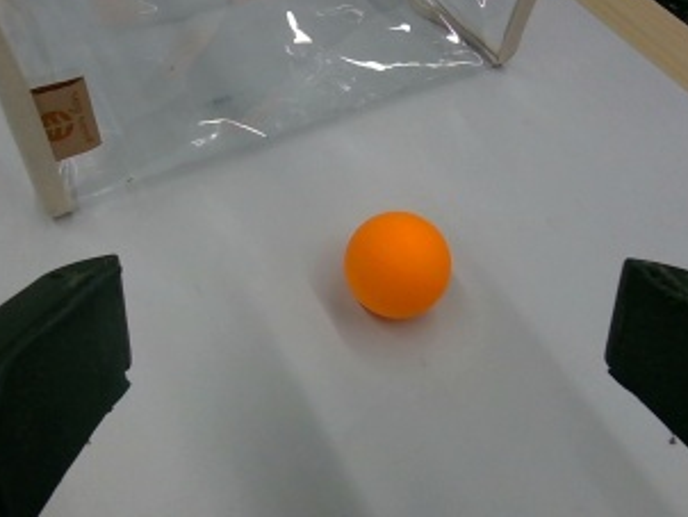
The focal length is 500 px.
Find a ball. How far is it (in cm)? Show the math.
Pixel: (395, 265)
Edge pixels: (345, 266), (452, 266)
Apparent size = 452 − 345 = 107 px
Actual size ≈ 3.8 cm
Depth = focal length × actual size / apparent size = 500 × 3.8 / 107 = 17.8 cm
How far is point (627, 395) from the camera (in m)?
0.188
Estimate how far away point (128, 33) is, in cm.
26.5
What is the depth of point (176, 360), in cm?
17.8
